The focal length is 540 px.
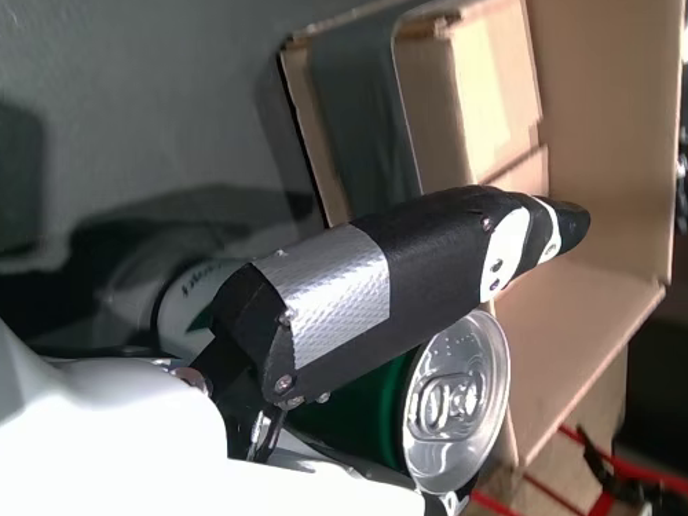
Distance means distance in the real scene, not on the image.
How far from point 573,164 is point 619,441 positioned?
3239mm

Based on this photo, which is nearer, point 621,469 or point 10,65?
point 10,65

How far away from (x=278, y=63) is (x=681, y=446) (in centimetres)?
335.4

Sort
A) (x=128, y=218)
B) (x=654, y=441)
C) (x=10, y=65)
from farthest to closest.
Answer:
(x=654, y=441)
(x=128, y=218)
(x=10, y=65)

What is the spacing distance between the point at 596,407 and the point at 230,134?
2902 mm

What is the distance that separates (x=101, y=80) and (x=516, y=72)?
0.249 metres

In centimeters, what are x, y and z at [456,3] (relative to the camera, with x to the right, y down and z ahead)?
(3.8, -8.6, 18.5)

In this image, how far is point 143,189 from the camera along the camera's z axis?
212mm

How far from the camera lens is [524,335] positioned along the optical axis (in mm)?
332

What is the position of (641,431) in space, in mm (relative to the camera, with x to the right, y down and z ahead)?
(1685, 980, 2950)

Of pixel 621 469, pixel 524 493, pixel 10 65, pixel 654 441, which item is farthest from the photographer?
pixel 654 441

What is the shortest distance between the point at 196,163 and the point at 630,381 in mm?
3181

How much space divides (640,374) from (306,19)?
3.099 metres

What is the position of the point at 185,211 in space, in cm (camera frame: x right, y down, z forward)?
(-6.5, -1.9, 22.6)

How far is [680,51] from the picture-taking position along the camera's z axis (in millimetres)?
288

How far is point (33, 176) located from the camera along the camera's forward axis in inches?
7.32

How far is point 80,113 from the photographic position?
0.192 m

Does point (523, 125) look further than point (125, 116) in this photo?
Yes

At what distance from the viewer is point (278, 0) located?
0.771 ft

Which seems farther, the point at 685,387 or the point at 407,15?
the point at 685,387

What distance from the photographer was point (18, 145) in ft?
0.594

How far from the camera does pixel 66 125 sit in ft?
0.622

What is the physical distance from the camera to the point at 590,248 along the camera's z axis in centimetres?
38.0
